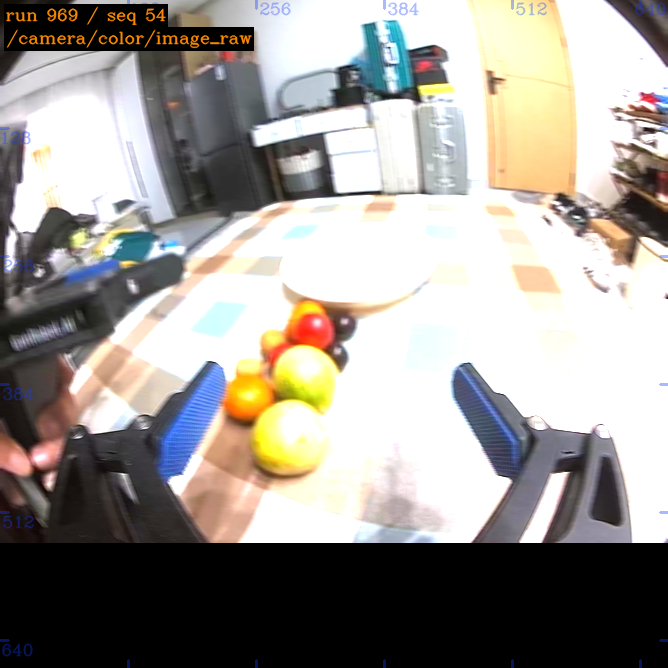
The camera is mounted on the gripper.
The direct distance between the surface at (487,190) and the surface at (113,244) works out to 265.7 centimeters.
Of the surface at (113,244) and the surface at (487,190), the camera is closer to the surface at (113,244).
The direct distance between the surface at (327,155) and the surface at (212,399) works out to 242.1 centimeters.
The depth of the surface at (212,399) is 9.1 centimeters.
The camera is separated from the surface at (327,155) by 225.8 centimeters.
